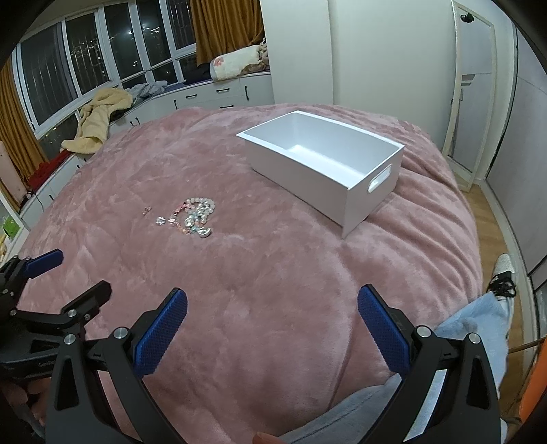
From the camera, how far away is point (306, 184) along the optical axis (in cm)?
33.7

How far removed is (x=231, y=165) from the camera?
499 millimetres

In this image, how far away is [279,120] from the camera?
1.499 ft

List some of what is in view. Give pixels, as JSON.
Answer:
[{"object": "empty white box", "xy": [325, 164]}, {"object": "shoe", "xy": [504, 273]}]

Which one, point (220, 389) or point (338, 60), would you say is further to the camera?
point (338, 60)

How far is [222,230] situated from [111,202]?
369mm

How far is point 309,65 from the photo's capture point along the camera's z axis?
94.5cm

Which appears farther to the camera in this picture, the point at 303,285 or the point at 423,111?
the point at 423,111

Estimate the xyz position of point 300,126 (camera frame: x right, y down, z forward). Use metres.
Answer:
(0.066, -0.251, 0.481)

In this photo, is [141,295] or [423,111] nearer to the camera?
[141,295]

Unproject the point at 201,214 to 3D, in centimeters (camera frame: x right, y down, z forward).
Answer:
(-14.7, -2.5, 40.7)

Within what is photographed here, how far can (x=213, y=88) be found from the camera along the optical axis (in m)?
1.495

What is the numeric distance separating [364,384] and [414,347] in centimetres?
19.2

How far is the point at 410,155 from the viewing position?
399 mm

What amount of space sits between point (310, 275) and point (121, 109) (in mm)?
2197

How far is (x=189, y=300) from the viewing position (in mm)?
292

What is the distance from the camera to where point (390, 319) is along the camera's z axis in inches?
2.91

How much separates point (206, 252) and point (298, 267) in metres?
0.158
